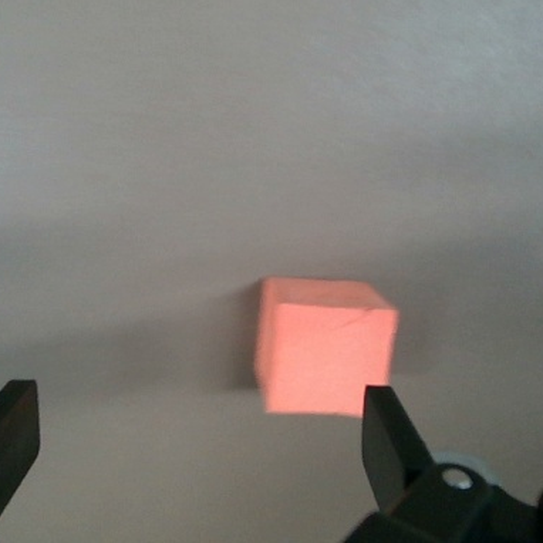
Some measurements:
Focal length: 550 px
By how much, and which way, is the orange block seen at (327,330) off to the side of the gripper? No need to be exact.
Right by 6cm
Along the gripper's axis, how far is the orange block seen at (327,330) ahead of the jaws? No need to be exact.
12cm
